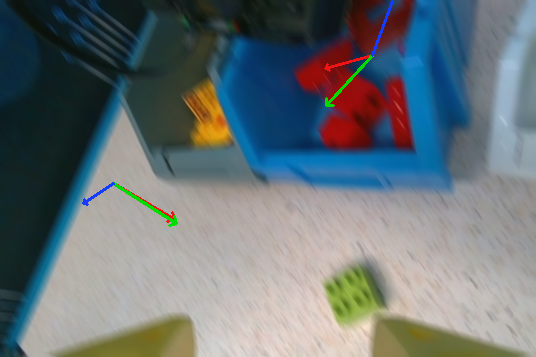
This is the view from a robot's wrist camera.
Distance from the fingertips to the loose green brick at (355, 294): 16 centimetres.
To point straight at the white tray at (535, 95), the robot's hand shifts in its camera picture up.
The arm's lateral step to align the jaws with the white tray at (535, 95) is 15 centimetres right.
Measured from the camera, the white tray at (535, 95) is 21 centimetres away.
